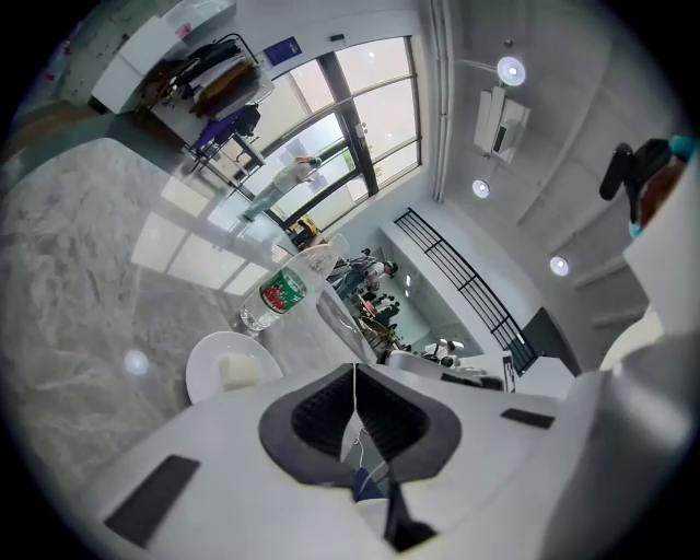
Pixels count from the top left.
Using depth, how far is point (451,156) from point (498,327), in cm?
535.8 cm
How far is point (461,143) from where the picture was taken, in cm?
349.4 cm
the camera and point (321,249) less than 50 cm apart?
yes
